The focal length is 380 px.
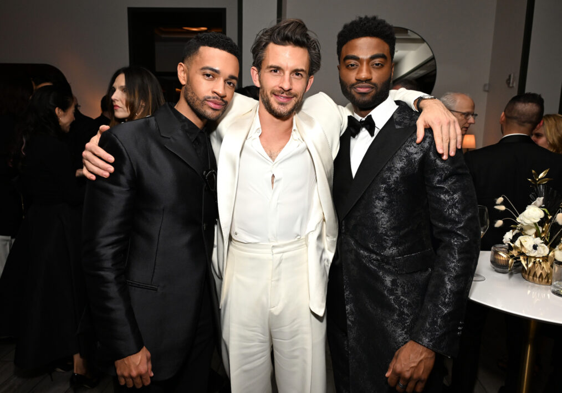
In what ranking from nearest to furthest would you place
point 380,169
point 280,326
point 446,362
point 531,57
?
1. point 380,169
2. point 280,326
3. point 446,362
4. point 531,57

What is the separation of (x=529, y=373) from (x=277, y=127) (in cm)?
177

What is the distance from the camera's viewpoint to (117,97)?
2.13m

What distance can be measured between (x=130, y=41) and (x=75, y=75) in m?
0.99

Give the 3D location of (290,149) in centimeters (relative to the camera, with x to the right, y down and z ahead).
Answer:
(4, -20, 164)

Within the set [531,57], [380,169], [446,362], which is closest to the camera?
[380,169]

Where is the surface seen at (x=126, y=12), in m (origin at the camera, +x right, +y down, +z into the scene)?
(-2.27, -2.71, 5.56)

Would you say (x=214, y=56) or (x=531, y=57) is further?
(x=531, y=57)

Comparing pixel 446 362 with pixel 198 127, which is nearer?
pixel 198 127

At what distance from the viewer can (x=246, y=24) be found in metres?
3.88

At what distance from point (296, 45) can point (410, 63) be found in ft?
12.6

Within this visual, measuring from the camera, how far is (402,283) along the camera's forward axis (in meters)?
1.43

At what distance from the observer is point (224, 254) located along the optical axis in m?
1.61

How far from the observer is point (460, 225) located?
1324 millimetres

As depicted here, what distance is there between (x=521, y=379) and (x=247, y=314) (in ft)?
4.82

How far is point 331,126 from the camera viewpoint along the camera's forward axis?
65.7 inches

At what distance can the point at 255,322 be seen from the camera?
1647 millimetres

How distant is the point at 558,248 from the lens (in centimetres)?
188

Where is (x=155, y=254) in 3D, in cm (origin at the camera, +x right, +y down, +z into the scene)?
(-47, 22, 141)

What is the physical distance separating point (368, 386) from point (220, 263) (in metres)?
0.79

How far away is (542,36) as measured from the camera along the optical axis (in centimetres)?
410

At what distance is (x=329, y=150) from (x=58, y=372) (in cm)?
257

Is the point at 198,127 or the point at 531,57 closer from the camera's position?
the point at 198,127
